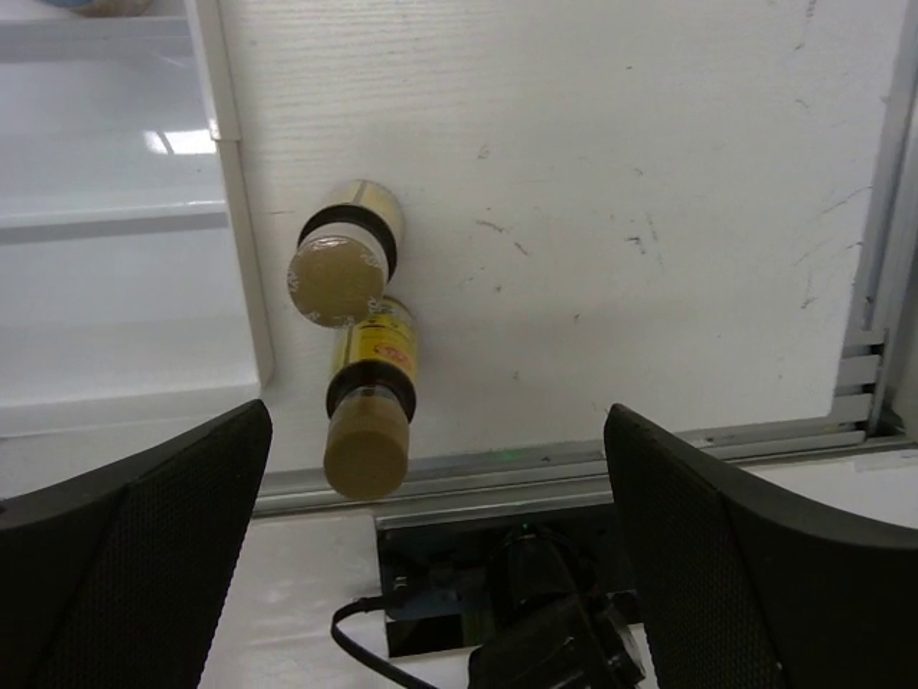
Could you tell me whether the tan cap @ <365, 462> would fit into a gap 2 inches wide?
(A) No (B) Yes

(B)

